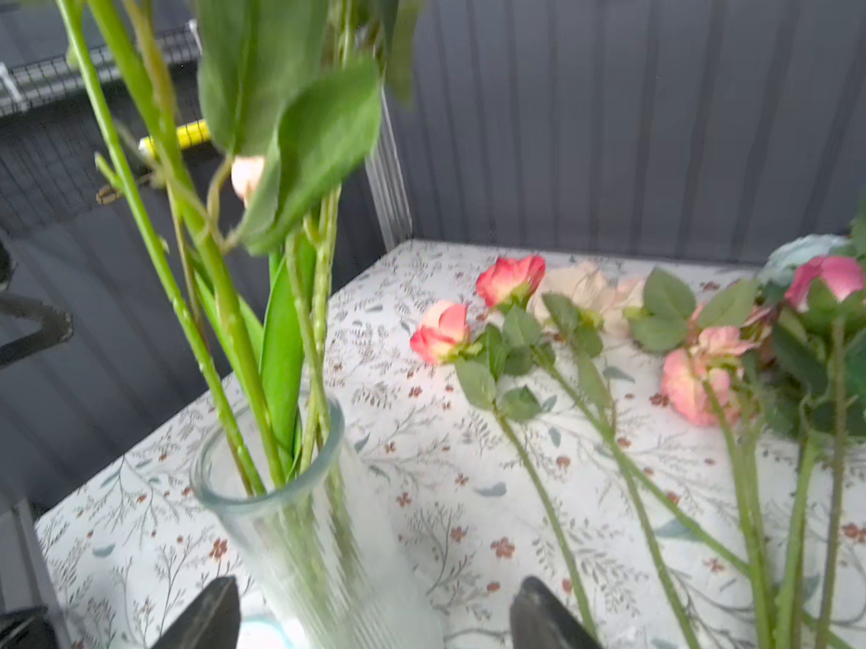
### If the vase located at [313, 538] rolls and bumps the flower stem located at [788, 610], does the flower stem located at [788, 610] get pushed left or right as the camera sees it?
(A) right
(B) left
(A) right

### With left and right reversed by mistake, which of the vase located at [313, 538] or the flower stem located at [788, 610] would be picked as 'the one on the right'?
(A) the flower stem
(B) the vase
(B) the vase

